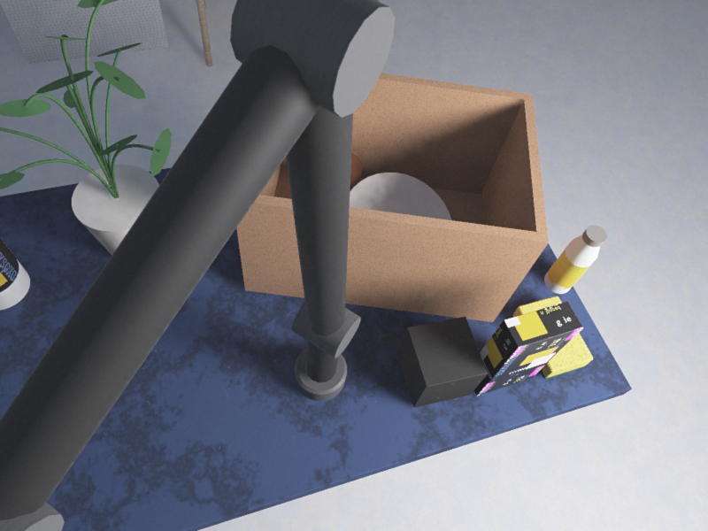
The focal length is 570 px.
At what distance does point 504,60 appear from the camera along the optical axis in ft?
8.359

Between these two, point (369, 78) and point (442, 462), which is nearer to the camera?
point (369, 78)

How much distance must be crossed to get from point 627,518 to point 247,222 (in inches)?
56.95

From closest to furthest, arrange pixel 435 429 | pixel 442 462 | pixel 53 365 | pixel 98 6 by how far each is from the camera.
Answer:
pixel 53 365 < pixel 98 6 < pixel 435 429 < pixel 442 462

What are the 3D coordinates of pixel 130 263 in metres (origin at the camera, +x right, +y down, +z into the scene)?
(-0.105, -0.001, 0.266)

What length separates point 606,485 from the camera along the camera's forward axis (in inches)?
63.34

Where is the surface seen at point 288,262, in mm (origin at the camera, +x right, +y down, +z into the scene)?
(-89, -4, 777)

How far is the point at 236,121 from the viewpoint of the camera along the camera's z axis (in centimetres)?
26.0

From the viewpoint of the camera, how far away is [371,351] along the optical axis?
32.48 inches

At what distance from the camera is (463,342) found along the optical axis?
0.751m

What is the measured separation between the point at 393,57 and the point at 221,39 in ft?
2.439

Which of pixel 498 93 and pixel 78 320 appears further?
pixel 498 93

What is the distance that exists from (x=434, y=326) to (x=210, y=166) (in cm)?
54.3

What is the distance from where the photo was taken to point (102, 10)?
216.1 centimetres

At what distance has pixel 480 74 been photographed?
97.69 inches

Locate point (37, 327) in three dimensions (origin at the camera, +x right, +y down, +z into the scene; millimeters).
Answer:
(-443, 86, 796)

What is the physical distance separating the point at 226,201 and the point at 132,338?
80mm

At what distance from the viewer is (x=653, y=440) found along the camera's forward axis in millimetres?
1691

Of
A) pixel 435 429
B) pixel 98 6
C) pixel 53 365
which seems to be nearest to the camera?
pixel 53 365

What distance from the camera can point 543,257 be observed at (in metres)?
0.942

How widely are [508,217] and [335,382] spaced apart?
0.338 m

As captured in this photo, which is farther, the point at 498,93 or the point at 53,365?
the point at 498,93

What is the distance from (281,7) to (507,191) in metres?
0.637
